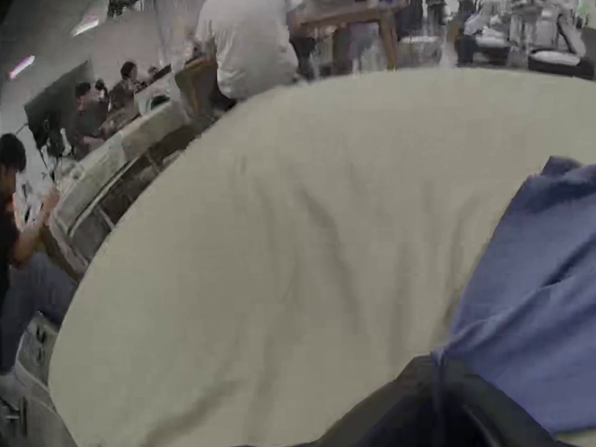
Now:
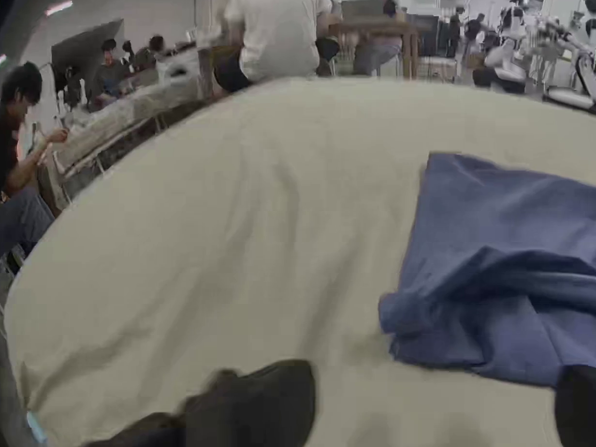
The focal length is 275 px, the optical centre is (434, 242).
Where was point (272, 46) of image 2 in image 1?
[248, 58]
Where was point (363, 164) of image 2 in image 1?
[384, 181]
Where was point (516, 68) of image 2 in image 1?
[496, 33]
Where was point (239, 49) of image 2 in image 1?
[214, 68]
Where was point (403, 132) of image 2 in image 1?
[411, 137]
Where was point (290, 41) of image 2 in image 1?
[266, 50]
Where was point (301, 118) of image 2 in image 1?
[305, 134]
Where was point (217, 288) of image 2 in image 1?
[290, 332]
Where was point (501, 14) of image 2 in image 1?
out of view
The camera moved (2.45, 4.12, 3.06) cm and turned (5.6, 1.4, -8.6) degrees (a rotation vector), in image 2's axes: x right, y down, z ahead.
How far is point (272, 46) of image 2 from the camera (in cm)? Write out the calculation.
In image 1: (248, 58)
Lens distortion: too large to triangulate
Depth ≈ 94.2 cm
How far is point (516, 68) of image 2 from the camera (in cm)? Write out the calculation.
In image 1: (496, 33)
Lens distortion: too large to triangulate
Depth ≈ 309.6 cm
